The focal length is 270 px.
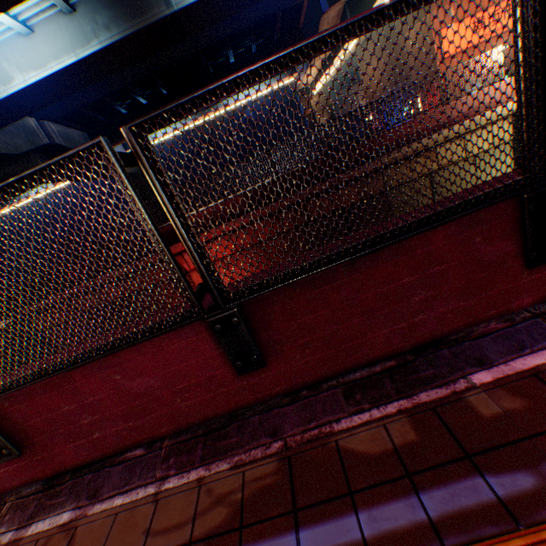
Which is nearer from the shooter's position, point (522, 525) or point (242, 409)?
point (522, 525)

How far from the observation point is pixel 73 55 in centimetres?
1027

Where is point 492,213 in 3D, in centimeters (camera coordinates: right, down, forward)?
(154, -41, 191)

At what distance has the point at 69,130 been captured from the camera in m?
19.0

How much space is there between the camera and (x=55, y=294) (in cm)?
1292

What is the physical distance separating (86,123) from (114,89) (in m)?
5.09

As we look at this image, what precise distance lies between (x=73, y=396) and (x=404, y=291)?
282cm

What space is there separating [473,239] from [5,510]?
4.53m

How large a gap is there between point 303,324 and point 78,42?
556 inches

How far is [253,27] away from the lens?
16797 millimetres

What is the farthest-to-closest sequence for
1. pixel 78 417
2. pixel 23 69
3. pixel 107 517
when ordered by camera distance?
pixel 23 69 > pixel 78 417 > pixel 107 517

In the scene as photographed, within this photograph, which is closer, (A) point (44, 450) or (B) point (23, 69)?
(A) point (44, 450)

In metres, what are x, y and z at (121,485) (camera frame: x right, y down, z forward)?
(-1.24, 1.74, 2.23)

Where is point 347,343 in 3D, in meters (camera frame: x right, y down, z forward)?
(0.61, 0.58, 2.23)

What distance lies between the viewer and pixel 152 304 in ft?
44.5

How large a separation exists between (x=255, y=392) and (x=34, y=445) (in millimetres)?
2048

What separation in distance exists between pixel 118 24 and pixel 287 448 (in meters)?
14.4

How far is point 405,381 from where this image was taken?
2.06m

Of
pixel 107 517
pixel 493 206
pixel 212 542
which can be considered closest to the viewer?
pixel 212 542

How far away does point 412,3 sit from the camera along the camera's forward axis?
1.32 m

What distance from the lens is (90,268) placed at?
1291 centimetres

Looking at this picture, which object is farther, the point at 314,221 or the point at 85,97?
the point at 85,97

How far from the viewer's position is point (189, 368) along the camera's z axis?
2234 mm
